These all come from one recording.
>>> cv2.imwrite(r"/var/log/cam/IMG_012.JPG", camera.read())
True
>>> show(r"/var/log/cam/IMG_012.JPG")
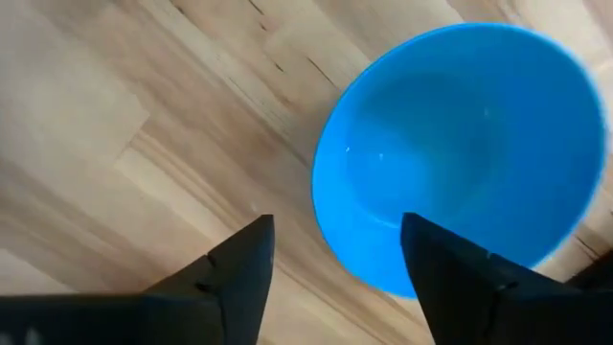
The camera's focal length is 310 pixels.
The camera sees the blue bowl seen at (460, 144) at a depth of 17.0 cm.
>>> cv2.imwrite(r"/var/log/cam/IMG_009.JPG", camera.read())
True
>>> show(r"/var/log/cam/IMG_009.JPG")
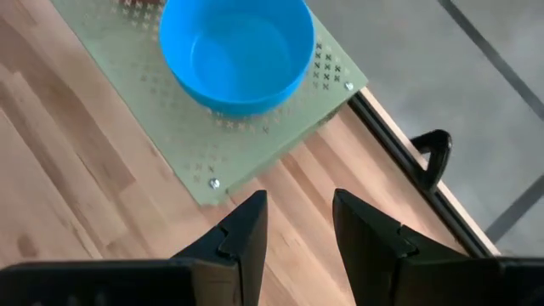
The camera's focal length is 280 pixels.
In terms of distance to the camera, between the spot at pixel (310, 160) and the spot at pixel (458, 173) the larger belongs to the spot at pixel (458, 173).
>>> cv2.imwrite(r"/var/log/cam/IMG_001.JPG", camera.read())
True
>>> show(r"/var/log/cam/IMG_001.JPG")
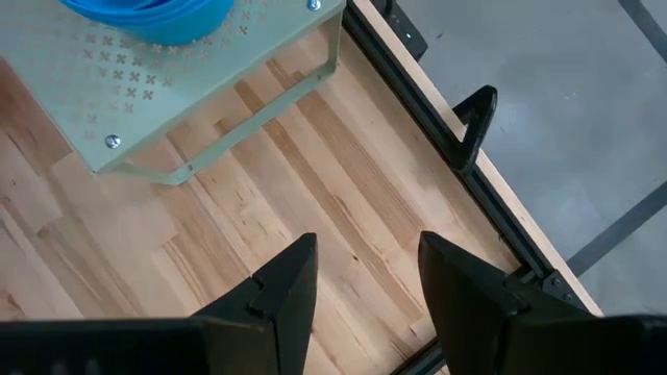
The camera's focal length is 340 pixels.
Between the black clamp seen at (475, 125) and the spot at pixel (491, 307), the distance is 32.3 cm.
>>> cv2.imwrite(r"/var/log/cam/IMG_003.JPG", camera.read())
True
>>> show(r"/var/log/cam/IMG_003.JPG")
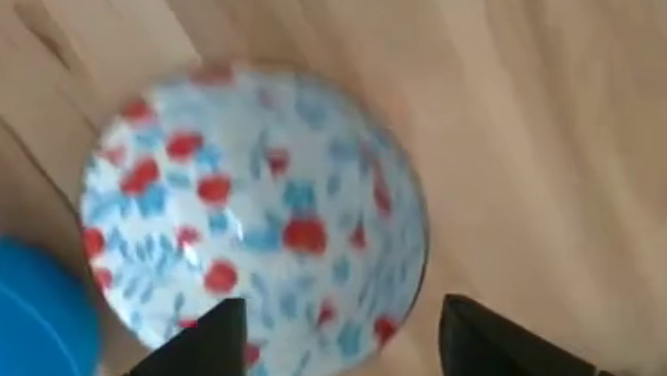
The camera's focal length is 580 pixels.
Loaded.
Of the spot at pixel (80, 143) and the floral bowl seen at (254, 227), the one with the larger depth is the spot at pixel (80, 143).
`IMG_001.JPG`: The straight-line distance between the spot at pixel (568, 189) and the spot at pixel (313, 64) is 126.5 cm.
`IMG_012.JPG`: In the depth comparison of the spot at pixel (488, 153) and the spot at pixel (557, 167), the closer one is the spot at pixel (557, 167).
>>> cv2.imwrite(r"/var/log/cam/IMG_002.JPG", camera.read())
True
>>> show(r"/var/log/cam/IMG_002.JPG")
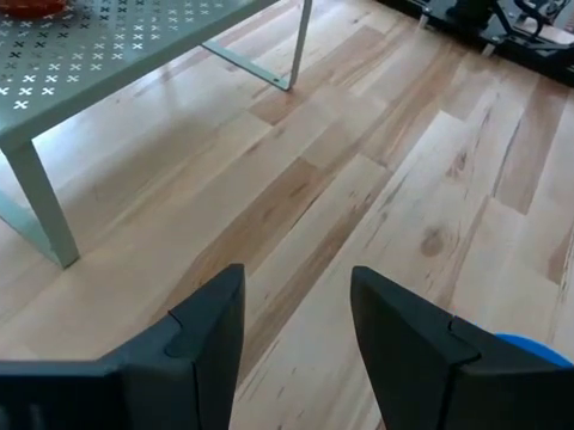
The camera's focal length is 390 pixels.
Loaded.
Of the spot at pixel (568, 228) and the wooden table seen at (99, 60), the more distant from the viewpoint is the spot at pixel (568, 228).
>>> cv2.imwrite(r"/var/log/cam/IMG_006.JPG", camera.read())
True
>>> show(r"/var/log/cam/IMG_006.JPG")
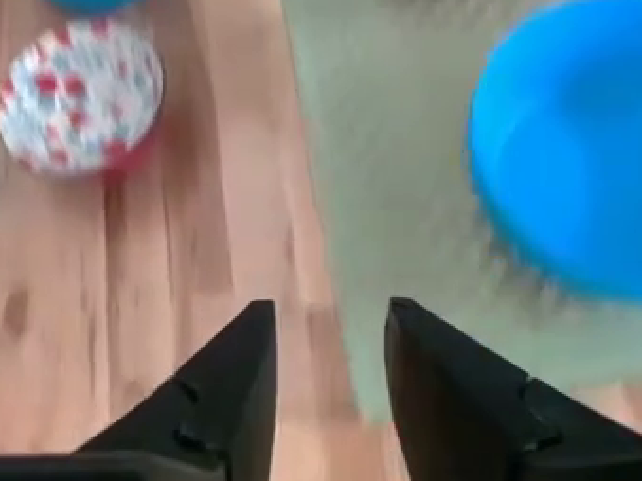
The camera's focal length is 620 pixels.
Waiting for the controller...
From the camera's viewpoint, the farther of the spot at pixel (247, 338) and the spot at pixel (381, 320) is the spot at pixel (381, 320).
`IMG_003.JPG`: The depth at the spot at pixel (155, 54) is 23.1 cm.
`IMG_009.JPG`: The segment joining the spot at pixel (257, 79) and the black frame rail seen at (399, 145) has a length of 26.5 cm.
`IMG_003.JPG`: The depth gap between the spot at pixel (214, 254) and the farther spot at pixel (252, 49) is 3.4 cm.
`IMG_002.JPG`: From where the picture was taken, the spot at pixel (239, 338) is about 9.3 cm away.
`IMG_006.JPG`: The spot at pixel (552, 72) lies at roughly 25.8 cm from the camera.
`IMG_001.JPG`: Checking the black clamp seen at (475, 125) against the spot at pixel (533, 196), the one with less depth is the black clamp seen at (475, 125).
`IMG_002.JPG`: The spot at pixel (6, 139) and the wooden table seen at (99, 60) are 7.3 cm apart.
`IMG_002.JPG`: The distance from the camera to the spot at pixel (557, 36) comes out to 63.8 cm.
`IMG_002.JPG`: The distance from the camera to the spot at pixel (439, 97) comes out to 50.7 cm.
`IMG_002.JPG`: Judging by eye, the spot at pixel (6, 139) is 18.3 cm from the camera.
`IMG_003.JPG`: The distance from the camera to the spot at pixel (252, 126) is 18.6 cm.
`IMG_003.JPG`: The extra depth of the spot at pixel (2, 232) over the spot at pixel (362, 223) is 6.5 cm.
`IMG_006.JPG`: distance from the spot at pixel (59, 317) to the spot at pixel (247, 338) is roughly 36.5 cm
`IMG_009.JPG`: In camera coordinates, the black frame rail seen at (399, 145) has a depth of 41.7 cm.
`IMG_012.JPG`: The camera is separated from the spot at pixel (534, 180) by 15.3 cm.
